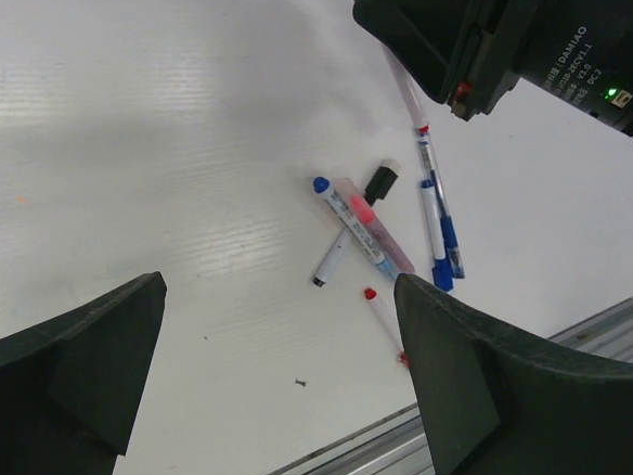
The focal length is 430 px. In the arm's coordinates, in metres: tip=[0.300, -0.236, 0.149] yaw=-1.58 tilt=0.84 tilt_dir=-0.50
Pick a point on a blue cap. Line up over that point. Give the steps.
Blue cap: pixel (320, 184)
Spot straight below the gripper: (186, 228)
Offset right in the picture ≈ 0.084 m
Offset up in the picture ≈ 0.026 m
Picture right, in the arm's axes = (cos(yaw), sin(yaw)) = (cos(-1.58), sin(-1.58)) = (-0.009, -1.000)
Picture up, in the arm's axes = (-sin(yaw), cos(yaw)) = (1.000, -0.009)
Move = offset right · picture right + offset up · picture up = 0.084 · (-0.009, -1.000) + 0.026 · (1.000, -0.009) = (0.025, -0.084) m
Goal = tip + move = (0.300, -0.236) + (0.025, -0.084) = (0.325, -0.320) m
Length of the move = √(0.025² + (-0.084)²) = 0.088 m
Lined up before moving (within 0.02 m)? 0.088 ≥ 0.02, so no
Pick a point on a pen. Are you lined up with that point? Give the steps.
Pen: pixel (377, 188)
Spot straight below the gripper: (186, 228)
Offset right in the picture ≈ 0.143 m
Offset up in the picture ≈ 0.021 m
Picture right, in the arm's axes = (cos(yaw), sin(yaw)) = (cos(-1.58), sin(-1.58)) = (-0.009, -1.000)
Picture up, in the arm's axes = (-sin(yaw), cos(yaw)) = (1.000, -0.009)
Move = offset right · picture right + offset up · picture up = 0.143 · (-0.009, -1.000) + 0.021 · (1.000, -0.009) = (0.020, -0.143) m
Goal = tip + move = (0.300, -0.236) + (0.020, -0.143) = (0.320, -0.379) m
Length of the move = √(0.020² + (-0.143)²) = 0.144 m
Lined up (within 0.02 m)? 0.144 ≥ 0.02, so no
